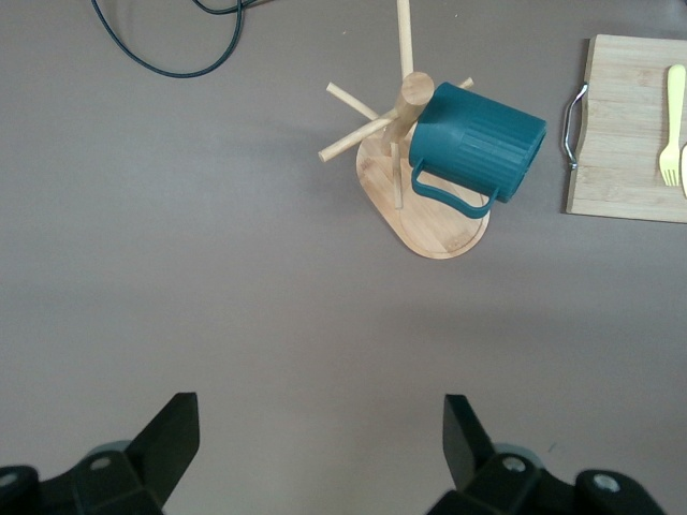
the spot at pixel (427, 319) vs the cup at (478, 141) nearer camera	the cup at (478, 141)
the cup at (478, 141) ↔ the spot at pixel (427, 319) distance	0.342 m
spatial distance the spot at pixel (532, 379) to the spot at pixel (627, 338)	0.152 m
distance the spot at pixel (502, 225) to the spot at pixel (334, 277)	0.257 m
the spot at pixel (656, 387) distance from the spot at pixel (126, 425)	0.822 m
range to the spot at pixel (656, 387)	0.627 m
